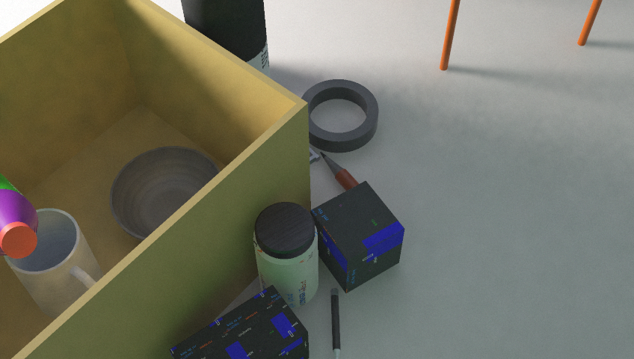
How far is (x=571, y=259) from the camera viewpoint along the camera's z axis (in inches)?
34.80

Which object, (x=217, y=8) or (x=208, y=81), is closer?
(x=217, y=8)

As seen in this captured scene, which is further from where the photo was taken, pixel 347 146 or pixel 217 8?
pixel 347 146

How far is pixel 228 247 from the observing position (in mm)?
772

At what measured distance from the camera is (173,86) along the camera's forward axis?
0.906 meters

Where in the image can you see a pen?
[335,322]

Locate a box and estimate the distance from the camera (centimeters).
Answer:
(357,235), 81.5 centimeters

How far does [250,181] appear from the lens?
73.0cm

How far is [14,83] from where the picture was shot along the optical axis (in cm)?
82.7

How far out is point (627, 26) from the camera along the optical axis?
1.095 metres

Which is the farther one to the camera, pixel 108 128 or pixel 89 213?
pixel 108 128

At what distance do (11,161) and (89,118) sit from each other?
11.1 centimetres

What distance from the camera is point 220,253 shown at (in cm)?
76.5

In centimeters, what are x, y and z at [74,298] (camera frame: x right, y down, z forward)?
(-25.7, 12.6, 81.4)

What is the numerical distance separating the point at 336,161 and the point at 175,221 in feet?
1.127

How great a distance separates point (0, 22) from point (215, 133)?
0.427 m

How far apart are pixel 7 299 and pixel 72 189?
0.507ft

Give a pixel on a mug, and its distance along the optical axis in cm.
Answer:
(51, 252), 85.8 cm

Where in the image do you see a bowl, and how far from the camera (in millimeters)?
(158, 187), 937 millimeters

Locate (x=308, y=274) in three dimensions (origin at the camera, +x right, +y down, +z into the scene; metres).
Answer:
(-0.009, 0.098, 0.798)

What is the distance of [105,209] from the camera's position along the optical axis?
3.037 ft
